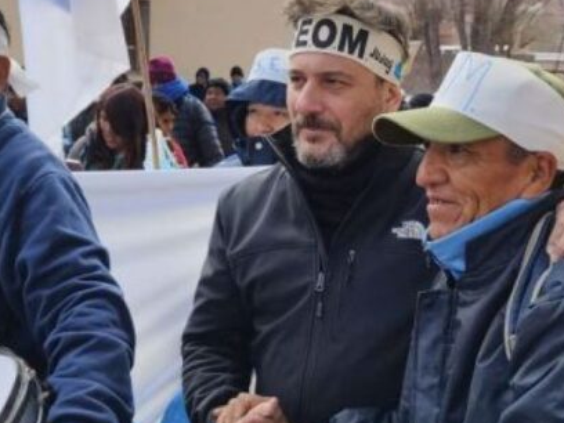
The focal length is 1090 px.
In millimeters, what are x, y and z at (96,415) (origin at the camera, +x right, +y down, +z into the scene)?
(-351, 384, 2062)

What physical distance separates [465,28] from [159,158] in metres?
37.8

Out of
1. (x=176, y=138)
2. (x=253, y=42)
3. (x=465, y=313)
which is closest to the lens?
(x=465, y=313)

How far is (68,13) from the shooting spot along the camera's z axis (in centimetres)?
465

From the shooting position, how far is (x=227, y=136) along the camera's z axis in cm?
993

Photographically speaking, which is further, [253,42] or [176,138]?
[253,42]

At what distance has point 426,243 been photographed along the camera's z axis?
2109 millimetres

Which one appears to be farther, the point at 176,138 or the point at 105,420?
the point at 176,138

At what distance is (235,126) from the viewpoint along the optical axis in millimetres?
5302

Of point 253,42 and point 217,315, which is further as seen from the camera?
point 253,42

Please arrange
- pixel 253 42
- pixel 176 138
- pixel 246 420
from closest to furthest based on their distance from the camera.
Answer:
pixel 246 420
pixel 176 138
pixel 253 42

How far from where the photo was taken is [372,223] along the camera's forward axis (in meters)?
2.57

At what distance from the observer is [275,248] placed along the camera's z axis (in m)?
2.62

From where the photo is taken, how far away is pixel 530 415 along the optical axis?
67.5 inches

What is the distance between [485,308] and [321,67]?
102 centimetres

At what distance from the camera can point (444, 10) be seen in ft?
134

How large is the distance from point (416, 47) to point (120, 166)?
2695mm

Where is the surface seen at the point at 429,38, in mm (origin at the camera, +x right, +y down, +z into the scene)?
(5222, -6153, 38670)

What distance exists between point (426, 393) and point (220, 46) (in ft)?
70.4

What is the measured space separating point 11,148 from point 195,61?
20426 mm

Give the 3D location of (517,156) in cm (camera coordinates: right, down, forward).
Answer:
(44, -10, 202)

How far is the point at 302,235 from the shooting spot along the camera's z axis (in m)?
2.61

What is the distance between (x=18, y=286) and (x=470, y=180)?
3.14ft
